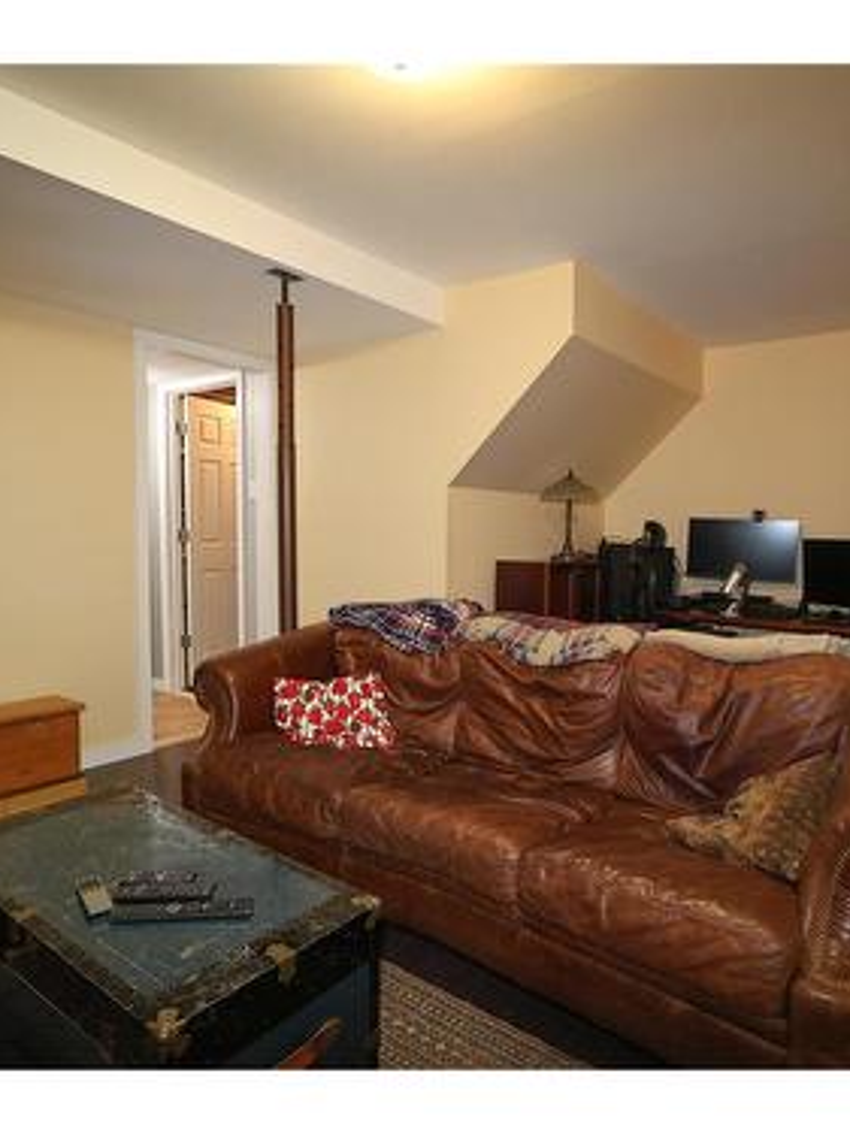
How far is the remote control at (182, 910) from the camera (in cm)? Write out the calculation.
Opposite edges: (110, 914), (254, 909)
True size across the line of sight ≈ 27.4 cm
Size in pixels = sqrt((254 - 110)^2 + (914 - 909)^2) = 144 px
Focal length ≈ 690 px
Distance from the camera = focal length * true size / size in pixels = 690 * 27.4 / 144 = 131.3 cm
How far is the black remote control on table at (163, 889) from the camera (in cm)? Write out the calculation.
Opposite edges: (110, 888), (216, 885)
True size across the line of sight ≈ 21.2 cm
Size in pixels = sqrt((216 - 110)^2 + (888 - 885)^2) = 106 px
Distance from the camera = focal length * true size / size in pixels = 690 * 21.2 / 106 = 138.0 cm
